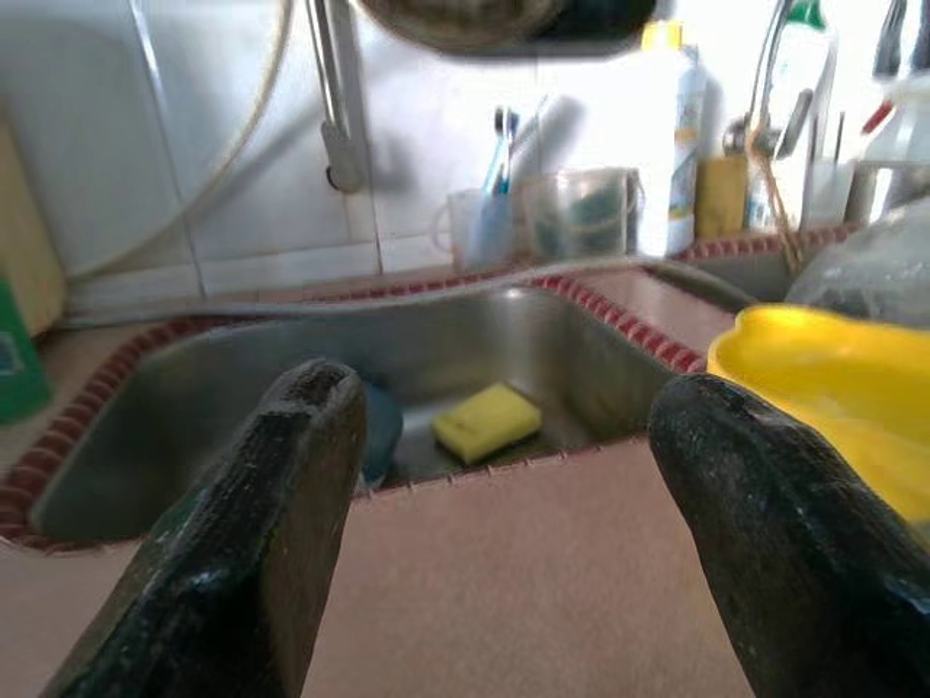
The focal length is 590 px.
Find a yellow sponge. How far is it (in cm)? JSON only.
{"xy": [496, 418], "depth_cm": 58.1}
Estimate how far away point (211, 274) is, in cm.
59.9
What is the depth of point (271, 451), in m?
0.07
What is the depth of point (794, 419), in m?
0.08
